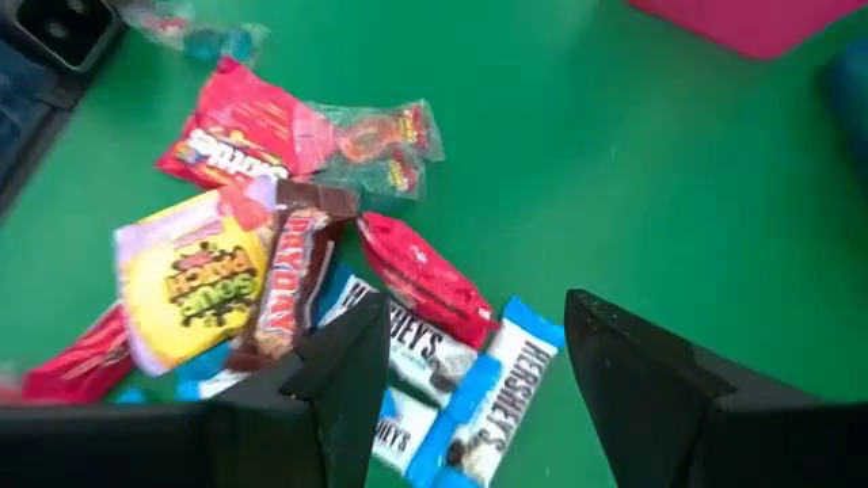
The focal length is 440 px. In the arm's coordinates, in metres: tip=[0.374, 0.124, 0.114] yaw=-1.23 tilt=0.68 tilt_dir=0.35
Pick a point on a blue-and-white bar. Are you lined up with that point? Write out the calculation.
Blue-and-white bar: pixel (498, 387)
Where the gripper would land if lowered vertically: (456, 353)
Error right in the image: about 0.019 m
Error up in the image: about -0.014 m
Image right, in the arm's axes = (cos(yaw), sin(yaw)) = (cos(-1.23), sin(-1.23)) = (0.334, -0.942)
Image up, in the arm's axes = (-sin(yaw), cos(yaw)) = (0.942, 0.334)
Move = error right * image right + error up * image up = 0.019 * (0.334, -0.942) + (-0.014) * (0.942, 0.334) = (-0.007, -0.023) m
New position = tip + move = (0.374, 0.124) + (-0.007, -0.023) = (0.367, 0.101) m
Length of the move = sqrt((-0.007)^2 + (-0.023)^2) = 0.024 m
Lined up (within 0.02 m)? 0.024 >= 0.02, so no
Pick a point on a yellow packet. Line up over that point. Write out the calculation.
Yellow packet: pixel (185, 277)
Where the gripper would land if lowered vertically: (456, 353)
Error right in the image: about -0.127 m
Error up in the image: about 0.033 m
Image right, in the arm's axes = (cos(yaw), sin(yaw)) = (cos(-1.23), sin(-1.23)) = (0.334, -0.942)
Image up, in the arm's axes = (-sin(yaw), cos(yaw)) = (0.942, 0.334)
Move = error right * image right + error up * image up = -0.127 * (0.334, -0.942) + 0.033 * (0.942, 0.334) = (-0.011, 0.131) m
New position = tip + move = (0.374, 0.124) + (-0.011, 0.131) = (0.363, 0.255) m
Length of the move = sqrt((-0.011)^2 + 0.131^2) = 0.131 m
Already lined up (within 0.02 m)? 0.131 >= 0.02, so no
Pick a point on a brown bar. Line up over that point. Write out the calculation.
Brown bar: pixel (288, 277)
Where the gripper would land if lowered vertically: (456, 353)
Error right in the image: about -0.075 m
Error up in the image: about 0.032 m
Image right, in the arm's axes = (cos(yaw), sin(yaw)) = (cos(-1.23), sin(-1.23)) = (0.334, -0.942)
Image up, in the arm's axes = (-sin(yaw), cos(yaw)) = (0.942, 0.334)
Move = error right * image right + error up * image up = -0.075 * (0.334, -0.942) + 0.032 * (0.942, 0.334) = (0.005, 0.081) m
New position = tip + move = (0.374, 0.124) + (0.005, 0.081) = (0.379, 0.205) m
Length of the move = sqrt(0.005^2 + 0.081^2) = 0.081 m
Already lined up (within 0.02 m)? 0.081 >= 0.02, so no
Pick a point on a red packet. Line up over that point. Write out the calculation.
Red packet: pixel (227, 140)
Where the gripper would land if lowered vertically: (456, 353)
Error right in the image: about -0.120 m
Error up in the image: about 0.110 m
Image right, in the arm's axes = (cos(yaw), sin(yaw)) = (cos(-1.23), sin(-1.23)) = (0.334, -0.942)
Image up, in the arm's axes = (-sin(yaw), cos(yaw)) = (0.942, 0.334)
Move = error right * image right + error up * image up = -0.120 * (0.334, -0.942) + 0.110 * (0.942, 0.334) = (0.064, 0.150) m
New position = tip + move = (0.374, 0.124) + (0.064, 0.150) = (0.438, 0.274) m
Length of the move = sqrt(0.064^2 + 0.150^2) = 0.163 m
Already lined up (within 0.02 m)? 0.163 >= 0.02, so no
